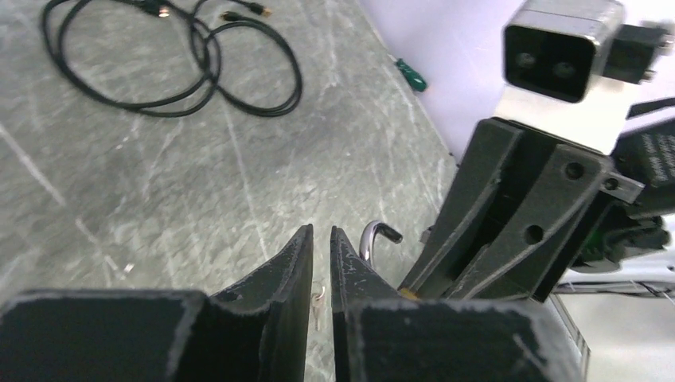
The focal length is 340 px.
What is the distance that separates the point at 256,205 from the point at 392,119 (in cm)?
33.4

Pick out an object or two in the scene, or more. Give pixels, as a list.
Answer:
- coiled black cable [174,72]

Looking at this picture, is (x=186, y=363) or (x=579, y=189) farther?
(x=579, y=189)

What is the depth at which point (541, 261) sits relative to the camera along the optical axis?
0.559 ft

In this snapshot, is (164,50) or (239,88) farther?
(239,88)

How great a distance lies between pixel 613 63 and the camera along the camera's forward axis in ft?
0.492

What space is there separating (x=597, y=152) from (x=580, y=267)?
0.164 meters

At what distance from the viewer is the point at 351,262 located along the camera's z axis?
102 mm

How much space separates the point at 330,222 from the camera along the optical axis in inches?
19.04

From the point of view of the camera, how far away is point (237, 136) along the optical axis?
43.0cm

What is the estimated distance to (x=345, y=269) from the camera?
3.78 inches

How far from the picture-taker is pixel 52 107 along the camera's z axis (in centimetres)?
31.8

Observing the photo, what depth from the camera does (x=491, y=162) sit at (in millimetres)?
171

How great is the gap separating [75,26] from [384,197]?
1.467ft

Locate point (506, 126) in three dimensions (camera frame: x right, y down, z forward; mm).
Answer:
(85, -34, 171)

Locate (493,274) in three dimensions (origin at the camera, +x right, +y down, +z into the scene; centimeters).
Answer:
(6.9, 3.6, 15.1)

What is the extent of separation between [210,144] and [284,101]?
136 mm

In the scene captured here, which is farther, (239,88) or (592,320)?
(592,320)
